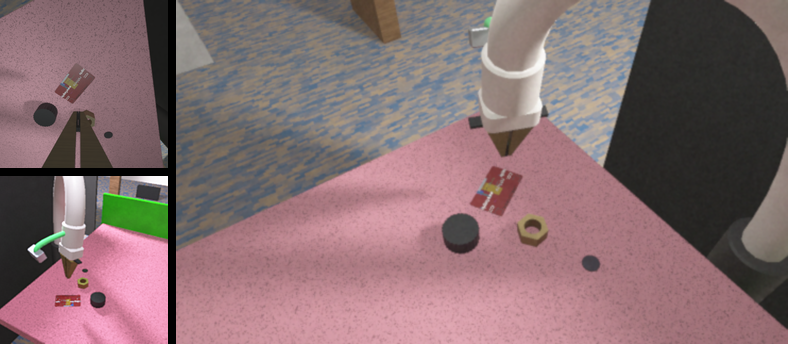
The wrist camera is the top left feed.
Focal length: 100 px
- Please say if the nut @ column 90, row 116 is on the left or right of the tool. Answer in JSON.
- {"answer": "right"}
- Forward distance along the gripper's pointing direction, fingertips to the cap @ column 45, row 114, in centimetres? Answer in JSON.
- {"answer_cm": 5.3}
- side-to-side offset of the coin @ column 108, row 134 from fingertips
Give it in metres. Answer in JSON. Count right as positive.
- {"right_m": 0.084}
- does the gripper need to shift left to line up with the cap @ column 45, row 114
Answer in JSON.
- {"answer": true}
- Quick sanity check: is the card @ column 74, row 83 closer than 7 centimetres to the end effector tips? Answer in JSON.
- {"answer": false}
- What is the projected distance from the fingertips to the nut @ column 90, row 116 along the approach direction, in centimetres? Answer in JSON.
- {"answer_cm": 5.8}
